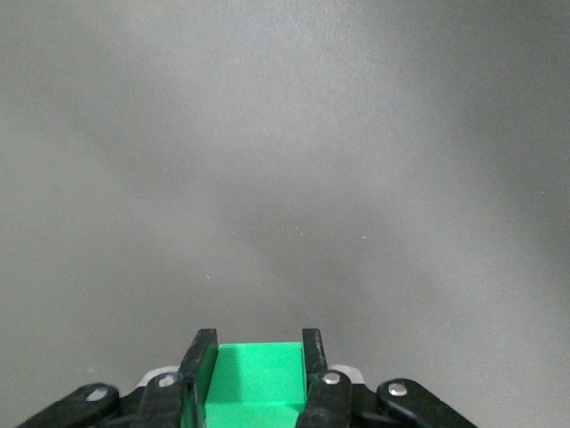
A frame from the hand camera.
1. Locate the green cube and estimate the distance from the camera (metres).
258,387, 0.13 m
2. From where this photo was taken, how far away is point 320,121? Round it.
It's 0.28 m away.
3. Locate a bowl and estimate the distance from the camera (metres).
I can't tell, because I don't see any bowl.
